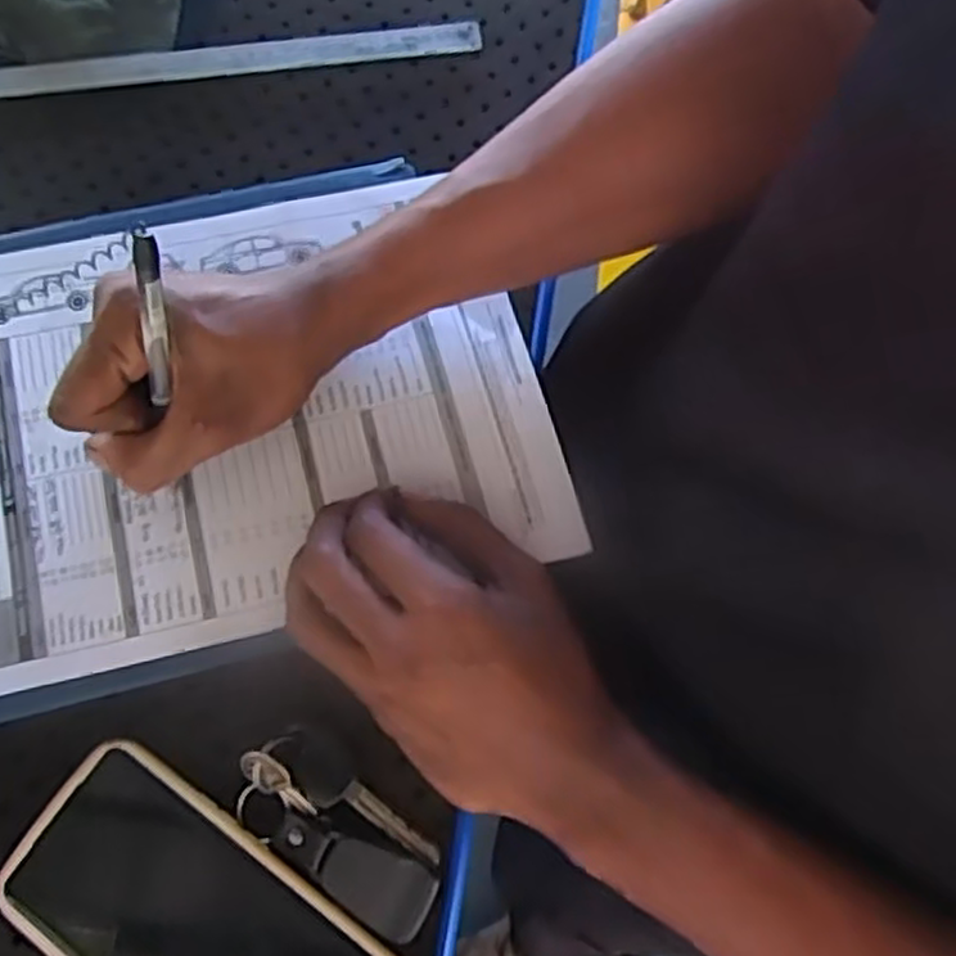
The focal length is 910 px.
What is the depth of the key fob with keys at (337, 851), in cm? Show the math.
Edge pixels: (243, 753), (431, 914)
True size ≈ 10.1 cm
Size in pixels = √((431 − 243)² + (914 − 753)²) = 248 px
Depth = focal length × true size ÷ size in pixels = 910 × 10.1 ÷ 248 = 37.1 cm
